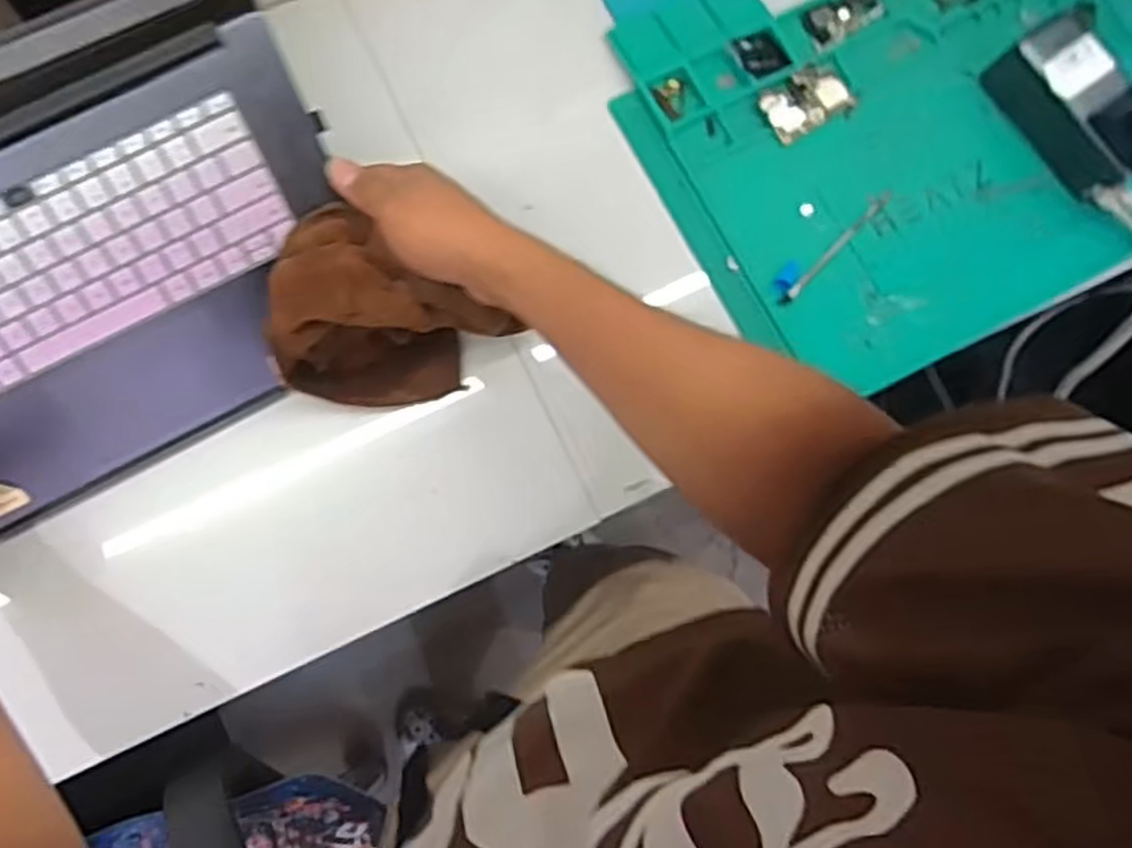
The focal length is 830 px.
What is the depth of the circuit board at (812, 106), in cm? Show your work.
Opposite edges: (765, 124), (845, 81)
Physical span across the line of sight ~ 7.1 cm
Span in pixels = sqrt((845 - 765)**2 + (124 - 81)**2) = 91 px
Distance from the camera = focal length * physical span / span in pixels = 830 * 7.1 / 91 = 64.8 cm
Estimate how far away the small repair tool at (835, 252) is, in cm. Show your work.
Opposite edges: (777, 301), (887, 194)
Physical span across the line of sight ~ 11.8 cm
Span in pixels = sqrt((887 - 777)**2 + (301 - 194)**2) = 153 px
Distance from the camera = focal length * physical span / span in pixels = 830 * 11.8 / 153 = 64.0 cm
